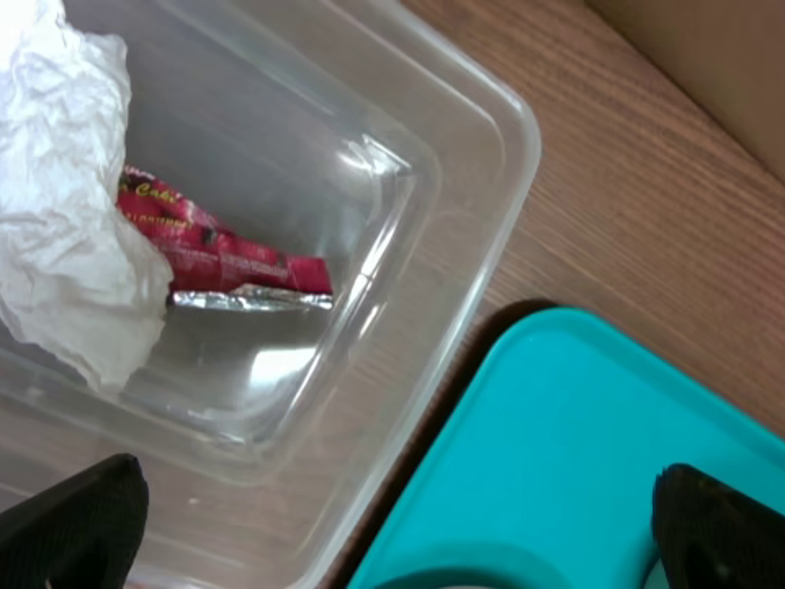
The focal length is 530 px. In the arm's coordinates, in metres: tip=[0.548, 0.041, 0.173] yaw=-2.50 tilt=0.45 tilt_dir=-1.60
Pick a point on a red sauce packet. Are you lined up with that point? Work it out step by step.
Red sauce packet: pixel (234, 275)
Spot straight below the gripper: (297, 326)
Error right in the image ≈ -0.029 m
Error up in the image ≈ 0.027 m
Image right, in the arm's axes = (cos(yaw), sin(yaw)) = (cos(-2.50), sin(-2.50)) = (-0.801, -0.598)
Image up, in the arm's axes = (-sin(yaw), cos(yaw)) = (0.598, -0.801)
Move = error right × image right + error up × image up = -0.029 × (-0.801, -0.598) + 0.027 × (0.598, -0.801) = (0.039, -0.004) m
Target = tip + move = (0.548, 0.041) + (0.039, -0.004) = (0.587, 0.037) m
Length of the move = √(0.039² + (-0.004)²) = 0.039 m
Lined up (within 0.02 m)? 0.039 ≥ 0.02, so no
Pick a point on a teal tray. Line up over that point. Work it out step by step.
Teal tray: pixel (522, 512)
Spot straight below the gripper: (297, 326)
Error right in the image ≈ 0.128 m
Error up in the image ≈ -0.116 m
Image right, in the arm's axes = (cos(yaw), sin(yaw)) = (cos(-2.50), sin(-2.50)) = (-0.801, -0.598)
Image up, in the arm's axes = (-sin(yaw), cos(yaw)) = (0.598, -0.801)
Move = error right × image right + error up × image up = 0.128 × (-0.801, -0.598) + (-0.116) × (0.598, -0.801) = (-0.172, 0.016) m
Target = tip + move = (0.548, 0.041) + (-0.172, 0.016) = (0.376, 0.057) m
Length of the move = √((-0.172)² + 0.016²) = 0.173 m
Lined up already (within 0.02 m)? 0.173 ≥ 0.02, so no
